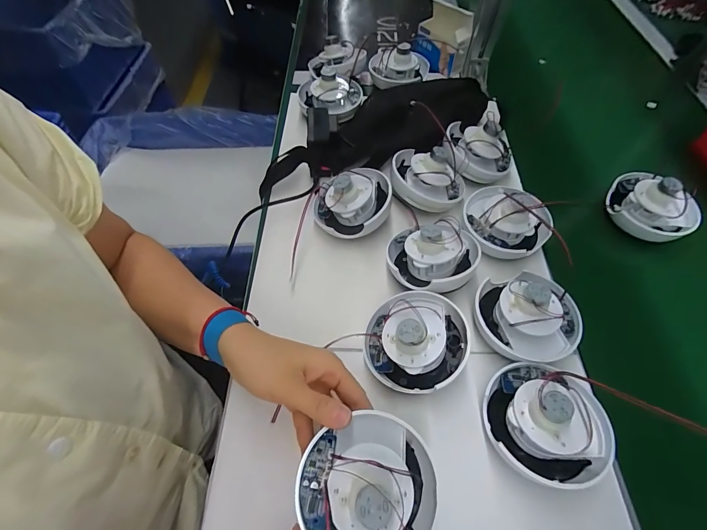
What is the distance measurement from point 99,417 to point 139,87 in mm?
1567

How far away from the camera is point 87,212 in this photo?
0.27 metres

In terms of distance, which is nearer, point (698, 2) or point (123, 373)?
point (123, 373)

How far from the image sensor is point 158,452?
10.73 inches

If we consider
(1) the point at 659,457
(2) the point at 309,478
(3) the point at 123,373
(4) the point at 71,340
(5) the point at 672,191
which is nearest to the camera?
(4) the point at 71,340

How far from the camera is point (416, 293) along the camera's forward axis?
0.39 metres

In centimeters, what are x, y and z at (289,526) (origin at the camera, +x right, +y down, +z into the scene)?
(-5.9, 24.2, 32.2)

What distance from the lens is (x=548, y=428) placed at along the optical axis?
30.1 centimetres

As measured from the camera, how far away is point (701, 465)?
1.480 feet

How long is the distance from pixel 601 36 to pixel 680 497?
0.99m

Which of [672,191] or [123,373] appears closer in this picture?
[123,373]

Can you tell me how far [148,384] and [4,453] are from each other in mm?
89

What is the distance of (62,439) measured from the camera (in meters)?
0.20

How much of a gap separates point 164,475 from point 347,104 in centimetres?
54.9

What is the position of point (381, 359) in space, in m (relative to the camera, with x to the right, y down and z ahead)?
(0.030, 0.099, 0.366)

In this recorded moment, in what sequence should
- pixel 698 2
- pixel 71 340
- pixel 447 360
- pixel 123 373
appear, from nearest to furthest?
pixel 71 340, pixel 123 373, pixel 447 360, pixel 698 2

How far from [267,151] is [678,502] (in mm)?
984

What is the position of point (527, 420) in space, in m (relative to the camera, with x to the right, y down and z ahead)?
(0.153, 0.136, 0.305)

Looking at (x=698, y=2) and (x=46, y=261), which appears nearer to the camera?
(x=46, y=261)

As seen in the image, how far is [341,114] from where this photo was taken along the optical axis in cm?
56.2

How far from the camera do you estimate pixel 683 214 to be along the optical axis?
1.441 feet

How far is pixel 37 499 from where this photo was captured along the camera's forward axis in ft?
0.61

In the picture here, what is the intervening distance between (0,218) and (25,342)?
0.07 metres
